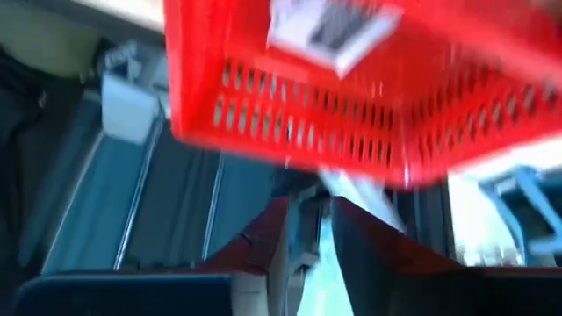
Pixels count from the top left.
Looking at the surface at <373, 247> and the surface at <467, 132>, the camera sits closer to the surface at <373, 247>.
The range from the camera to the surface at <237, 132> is 6.0 inches.
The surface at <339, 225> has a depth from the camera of 3.6 inches.
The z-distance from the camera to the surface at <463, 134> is 6.0 inches.
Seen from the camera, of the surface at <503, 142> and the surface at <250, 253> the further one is the surface at <503, 142>.
